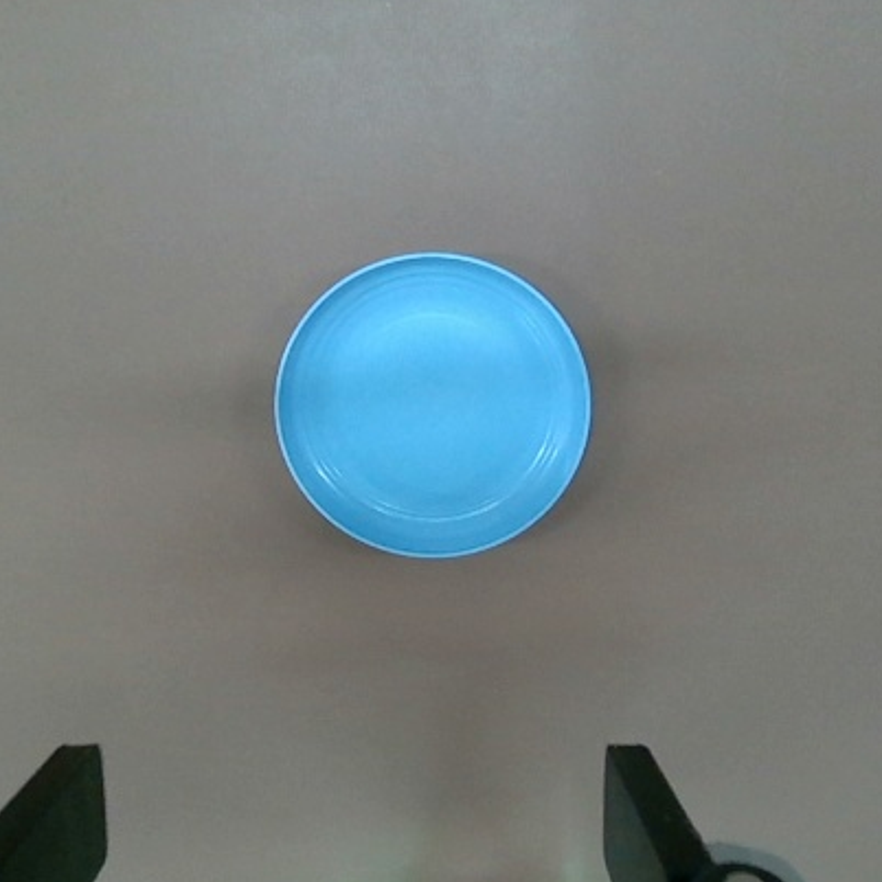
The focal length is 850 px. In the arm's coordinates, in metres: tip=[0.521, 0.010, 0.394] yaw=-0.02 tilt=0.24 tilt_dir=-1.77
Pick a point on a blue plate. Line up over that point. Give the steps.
Blue plate: pixel (431, 378)
Spot straight below the gripper: (420, 340)
Offset right in the image ≈ 0.006 m
Offset up in the image ≈ -0.024 m
Image right, in the arm's axes = (cos(yaw), sin(yaw)) = (cos(-0.02), sin(-0.02)) = (1.000, -0.020)
Image up, in the arm's axes = (-sin(yaw), cos(yaw)) = (0.020, 1.000)
Move = offset right × image right + offset up × image up = 0.006 × (1.000, -0.020) + (-0.024) × (0.020, 1.000) = (0.006, -0.024) m
Goal = tip + move = (0.521, 0.010) + (0.006, -0.024) = (0.527, -0.014) m
Distance to move = √(0.006² + (-0.024)²) = 0.025 m
Lined up before the move (within 0.02 m)? 0.025 ≥ 0.02, so no
